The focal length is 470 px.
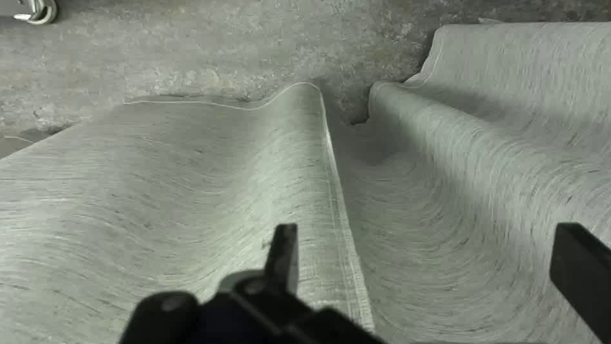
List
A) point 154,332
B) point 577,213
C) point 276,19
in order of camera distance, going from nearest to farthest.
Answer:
1. point 154,332
2. point 577,213
3. point 276,19

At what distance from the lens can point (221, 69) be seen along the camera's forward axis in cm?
127.3

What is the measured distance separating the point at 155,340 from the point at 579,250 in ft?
0.393

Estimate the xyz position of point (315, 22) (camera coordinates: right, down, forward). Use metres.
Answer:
(0.027, -0.390, 1.239)

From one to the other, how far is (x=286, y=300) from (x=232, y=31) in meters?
1.217

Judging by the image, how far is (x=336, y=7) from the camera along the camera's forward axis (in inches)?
48.38

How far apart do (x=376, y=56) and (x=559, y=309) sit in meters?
1.033

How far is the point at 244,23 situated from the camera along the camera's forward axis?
1.242 meters

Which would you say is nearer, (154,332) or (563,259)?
(154,332)

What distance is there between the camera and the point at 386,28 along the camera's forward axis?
1.242m

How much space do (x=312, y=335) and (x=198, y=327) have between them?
0.033 metres

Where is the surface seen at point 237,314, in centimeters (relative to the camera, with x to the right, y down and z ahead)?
(-1.6, 3.3, 11.1)

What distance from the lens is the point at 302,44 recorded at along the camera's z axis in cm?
125.3

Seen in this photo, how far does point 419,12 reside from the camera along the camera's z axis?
1230mm

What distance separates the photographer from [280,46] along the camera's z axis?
1255 mm

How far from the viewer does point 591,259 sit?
0.424 ft

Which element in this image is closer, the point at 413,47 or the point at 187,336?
the point at 187,336

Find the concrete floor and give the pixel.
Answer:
[208,29]
